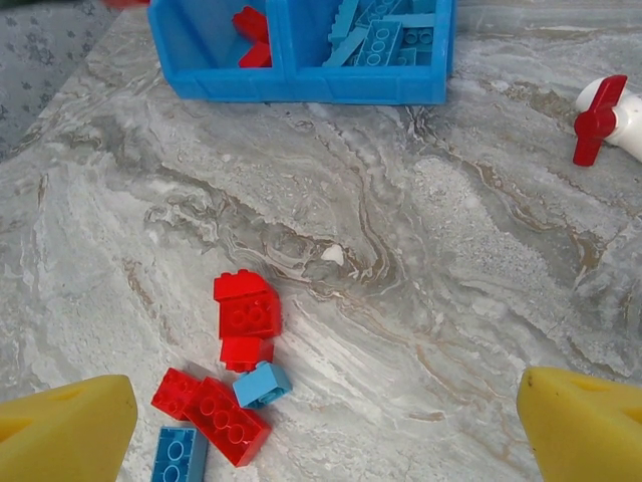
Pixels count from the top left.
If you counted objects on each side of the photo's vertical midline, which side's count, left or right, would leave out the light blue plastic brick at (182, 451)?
right
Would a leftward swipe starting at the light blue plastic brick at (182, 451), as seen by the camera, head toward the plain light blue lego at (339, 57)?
no
